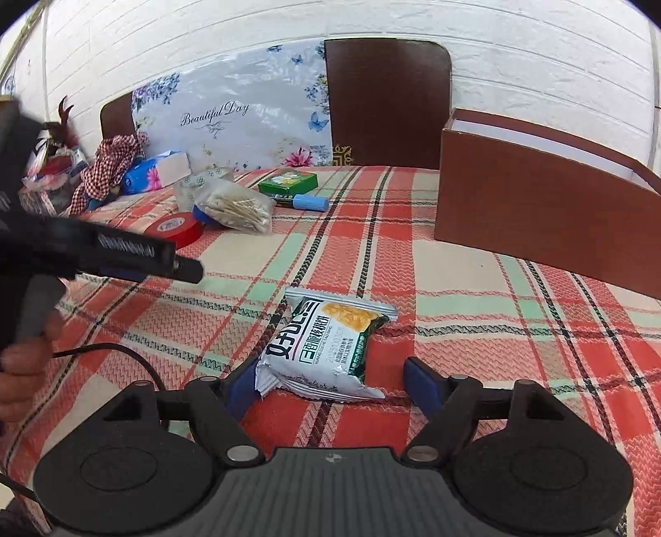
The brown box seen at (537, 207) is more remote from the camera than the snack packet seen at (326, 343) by 6 centimetres.
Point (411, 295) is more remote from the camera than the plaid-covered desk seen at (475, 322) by 3 centimetres.
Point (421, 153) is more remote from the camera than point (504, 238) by 23 centimetres.
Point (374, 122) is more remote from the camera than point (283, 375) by 32 centimetres.
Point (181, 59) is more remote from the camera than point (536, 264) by 22 centimetres.
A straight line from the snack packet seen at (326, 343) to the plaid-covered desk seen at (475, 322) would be 10 centimetres long.
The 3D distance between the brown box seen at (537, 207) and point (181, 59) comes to 70 centimetres.
